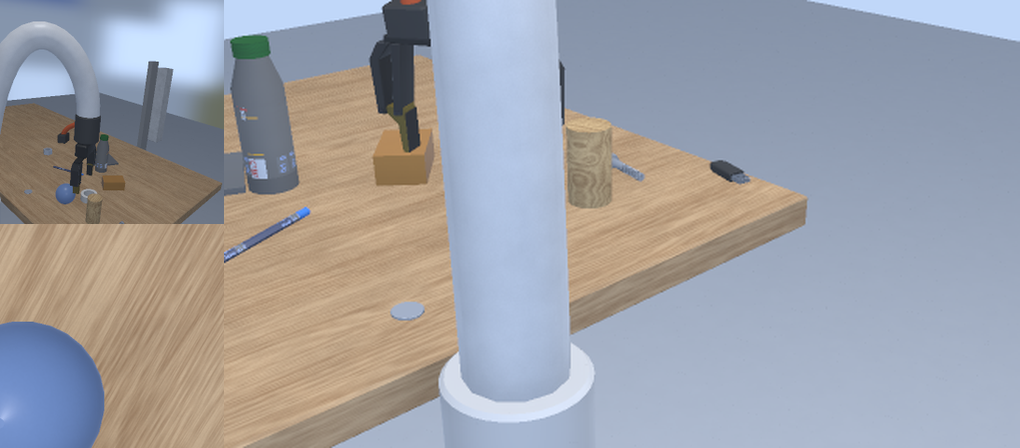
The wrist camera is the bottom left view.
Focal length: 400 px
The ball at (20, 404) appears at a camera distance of 11.1 centimeters.
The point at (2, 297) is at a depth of 16.6 centimeters.
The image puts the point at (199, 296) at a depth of 16.4 centimeters.
